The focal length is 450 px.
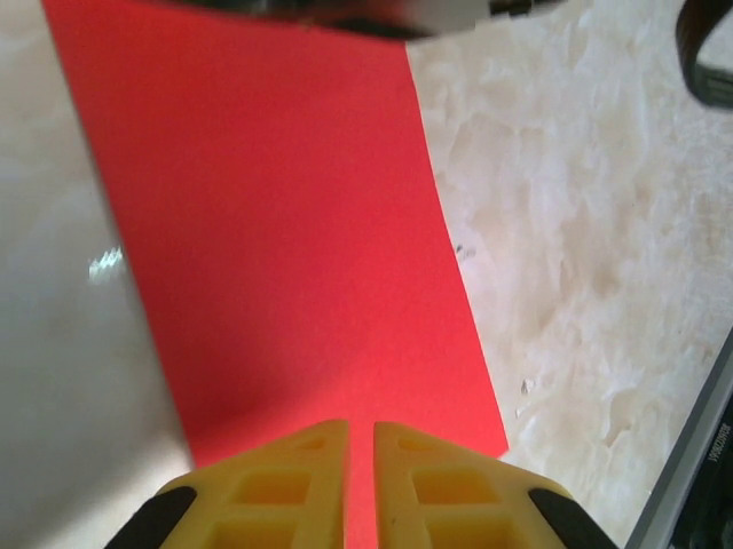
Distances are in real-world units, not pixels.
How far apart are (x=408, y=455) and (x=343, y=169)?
86 millimetres

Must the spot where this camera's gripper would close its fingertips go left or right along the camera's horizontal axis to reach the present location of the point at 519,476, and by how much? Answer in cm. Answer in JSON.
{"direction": "right", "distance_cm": 2.3}

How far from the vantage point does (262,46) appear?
11.7 cm

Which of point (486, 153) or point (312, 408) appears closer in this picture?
point (312, 408)

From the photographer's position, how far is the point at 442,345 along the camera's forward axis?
0.524 ft

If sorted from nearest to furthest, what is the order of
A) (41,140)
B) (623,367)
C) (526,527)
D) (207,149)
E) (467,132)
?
(526,527) → (41,140) → (207,149) → (467,132) → (623,367)

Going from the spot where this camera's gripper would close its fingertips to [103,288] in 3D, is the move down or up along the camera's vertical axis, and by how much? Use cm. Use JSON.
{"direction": "up", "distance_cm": 3.2}

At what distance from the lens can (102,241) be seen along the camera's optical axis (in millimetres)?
95

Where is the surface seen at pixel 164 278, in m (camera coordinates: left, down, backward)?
(0.045, 0.000, -0.103)

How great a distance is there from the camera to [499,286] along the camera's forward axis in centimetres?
18.2

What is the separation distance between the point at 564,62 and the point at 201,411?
8.49 inches

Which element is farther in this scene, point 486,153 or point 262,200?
point 486,153

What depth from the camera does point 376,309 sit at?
0.462 ft

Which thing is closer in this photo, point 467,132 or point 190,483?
point 190,483

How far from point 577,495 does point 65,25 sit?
271 mm

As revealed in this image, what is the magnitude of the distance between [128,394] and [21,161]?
0.05 meters

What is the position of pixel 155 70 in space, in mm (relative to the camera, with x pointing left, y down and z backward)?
(46, -47, -101)

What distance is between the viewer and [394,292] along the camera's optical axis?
0.478ft

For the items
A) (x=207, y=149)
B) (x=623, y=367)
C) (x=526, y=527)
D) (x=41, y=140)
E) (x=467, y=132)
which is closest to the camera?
(x=526, y=527)

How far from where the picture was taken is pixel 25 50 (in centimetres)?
8.7

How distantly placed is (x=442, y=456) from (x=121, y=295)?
0.244 ft

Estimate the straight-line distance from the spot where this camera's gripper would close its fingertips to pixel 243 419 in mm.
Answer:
37

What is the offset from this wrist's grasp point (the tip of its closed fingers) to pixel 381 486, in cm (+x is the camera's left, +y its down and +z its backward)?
(-0.3, -0.2, 2.5)

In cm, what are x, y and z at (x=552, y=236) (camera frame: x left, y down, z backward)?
(-8.9, -1.9, -20.6)

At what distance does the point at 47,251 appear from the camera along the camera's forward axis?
0.09m

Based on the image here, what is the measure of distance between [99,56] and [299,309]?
0.242 feet

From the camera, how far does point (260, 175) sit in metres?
0.12
